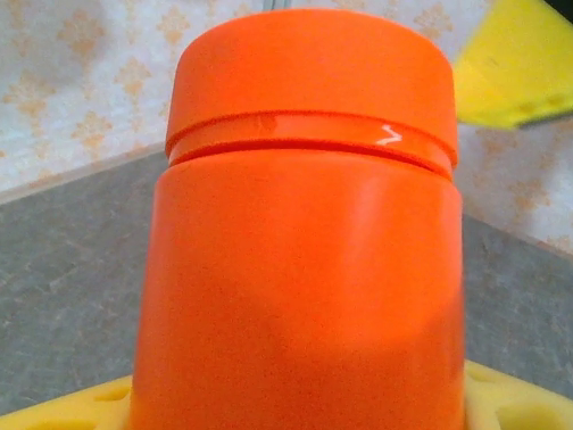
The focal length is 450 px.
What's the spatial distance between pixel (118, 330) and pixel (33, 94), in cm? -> Best guess: 31.5 cm.
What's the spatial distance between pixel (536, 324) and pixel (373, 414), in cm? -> Best guess: 48.9 cm.
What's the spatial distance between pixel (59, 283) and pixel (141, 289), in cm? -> Best guess: 7.4 cm.
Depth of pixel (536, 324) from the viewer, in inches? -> It's roughly 18.2 in from the lens.
